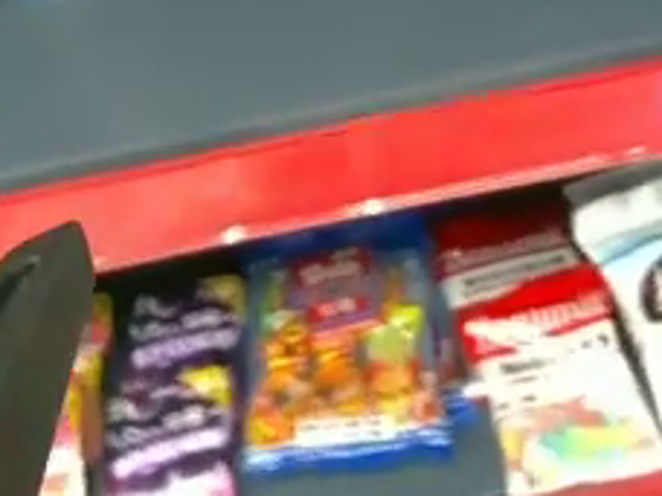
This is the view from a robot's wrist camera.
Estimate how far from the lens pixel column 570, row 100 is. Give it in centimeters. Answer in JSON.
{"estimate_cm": 37.2}
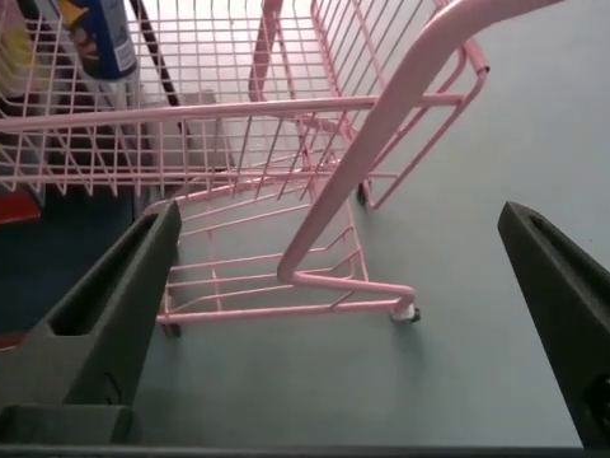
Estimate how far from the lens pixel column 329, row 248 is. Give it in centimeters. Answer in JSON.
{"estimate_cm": 104.2}
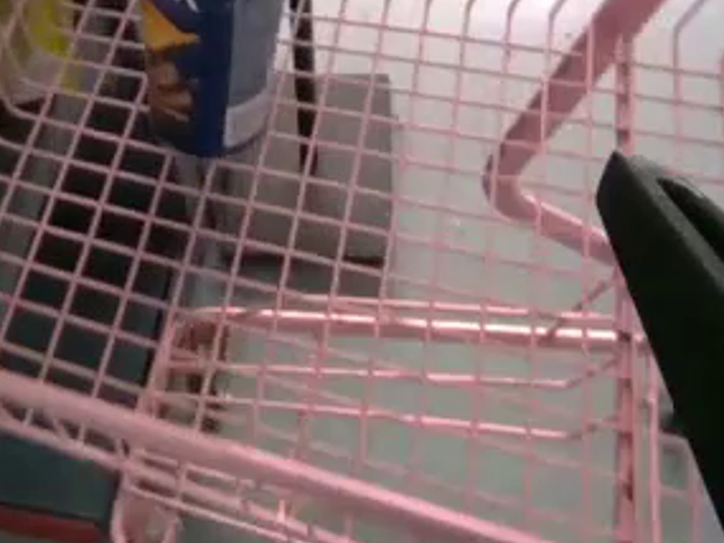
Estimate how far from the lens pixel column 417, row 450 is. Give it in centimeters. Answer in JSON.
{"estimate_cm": 96.8}
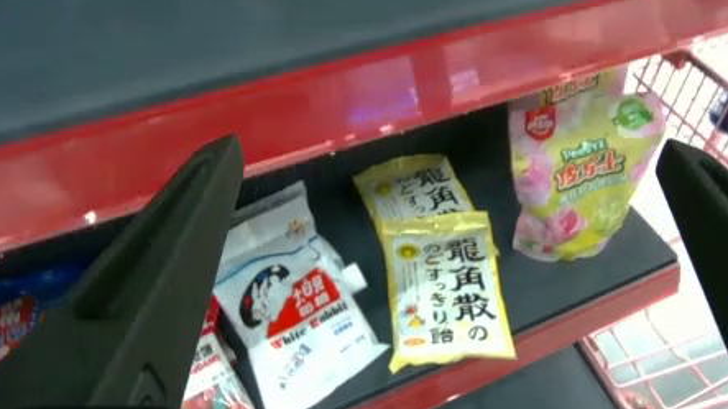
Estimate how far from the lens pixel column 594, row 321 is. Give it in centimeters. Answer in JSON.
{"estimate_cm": 61.7}
